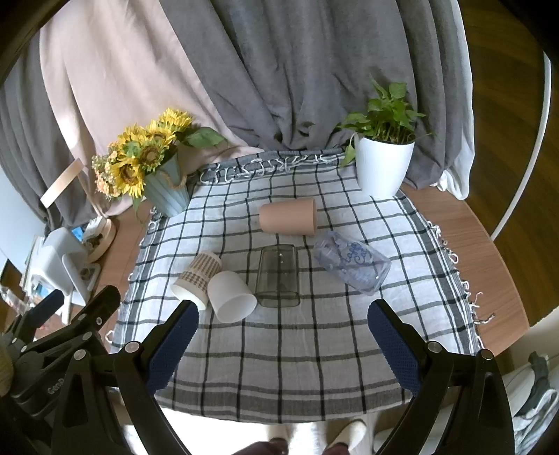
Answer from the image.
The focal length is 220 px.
**Question:** To put the white cup located at (231, 296) at the white plant pot located at (383, 168), which way in the frame must it move? Select up or down.
A: down
B: up
**Answer:** B

**Question:** left or right: which way does the sunflower pot located at (168, 191) go to reach the checked cloth located at (280, 357)?
A: left
B: right
**Answer:** B

**Question:** Against the sunflower pot located at (168, 191), is the white cup located at (231, 296) nearer to or farther from the camera? Select closer or farther.
A: farther
B: closer
**Answer:** B

**Question:** Which way along the image's horizontal axis does the pink cup located at (288, 219) need to go to meet the plaid paper cup located at (197, 278)? Select left or right.
A: right
B: left
**Answer:** B

**Question:** On screen, must the sunflower pot located at (168, 191) move down or up to reach the white cup located at (231, 296)?
A: up
B: down
**Answer:** B

**Question:** The checked cloth located at (280, 357) stays put; to reach it, must the sunflower pot located at (168, 191) move farther from the camera or closer to it?
A: farther
B: closer
**Answer:** B

**Question:** Is the pink cup located at (288, 219) under 6.4 inches across?
A: Yes
B: No
**Answer:** A

